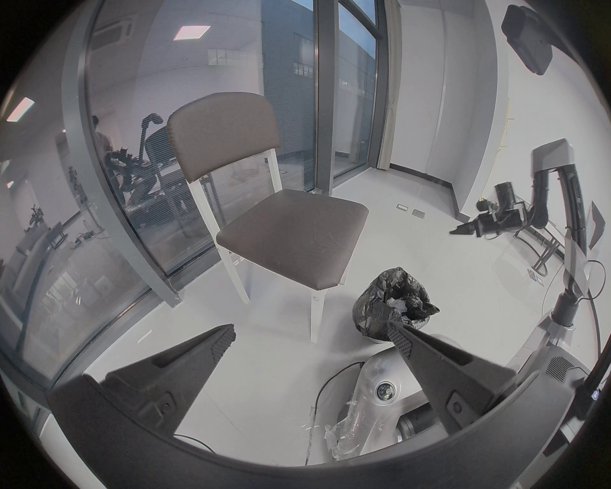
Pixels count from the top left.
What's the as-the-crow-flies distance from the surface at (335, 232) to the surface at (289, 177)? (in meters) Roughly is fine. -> 0.99 metres
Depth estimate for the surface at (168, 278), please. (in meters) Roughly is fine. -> Somewhere near 0.74 metres.
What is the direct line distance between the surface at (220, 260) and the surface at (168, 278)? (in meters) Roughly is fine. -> ~0.32 metres
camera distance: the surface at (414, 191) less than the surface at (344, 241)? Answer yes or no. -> no
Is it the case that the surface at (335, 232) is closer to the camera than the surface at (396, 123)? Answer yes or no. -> yes
